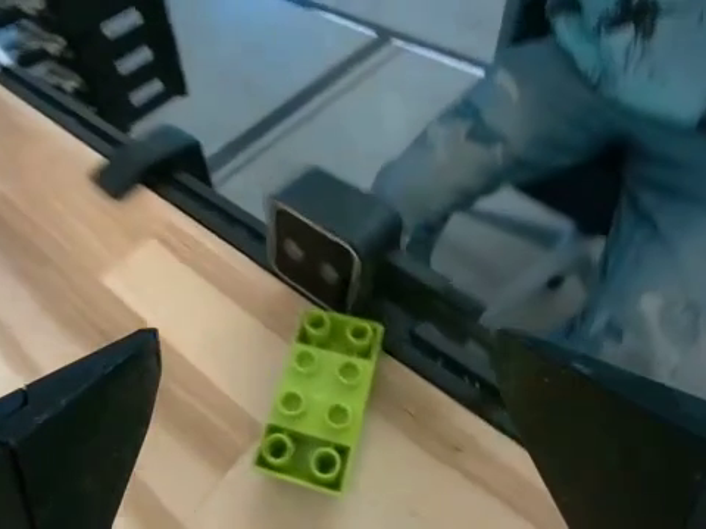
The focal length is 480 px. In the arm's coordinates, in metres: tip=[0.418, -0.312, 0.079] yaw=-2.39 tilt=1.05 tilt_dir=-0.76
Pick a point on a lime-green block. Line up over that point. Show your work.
Lime-green block: pixel (319, 396)
Spot straight below the gripper: (343, 440)
Offset right in the picture ≈ -0.007 m
Offset up in the picture ≈ 0.016 m
Picture right, in the arm's axes = (cos(yaw), sin(yaw)) = (cos(-2.39), sin(-2.39)) = (-0.731, -0.683)
Picture up, in the arm's axes = (-sin(yaw), cos(yaw)) = (0.683, -0.731)
Move = offset right * picture right + offset up * picture up = -0.007 * (-0.731, -0.683) + 0.016 * (0.683, -0.731) = (0.016, -0.007) m
New position = tip + move = (0.418, -0.312) + (0.016, -0.007) = (0.434, -0.319) m
Distance to move = sqrt(0.016^2 + (-0.007)^2) = 0.017 m
Lined up before the move (within 0.02 m)? 0.017 < 0.02, so yes
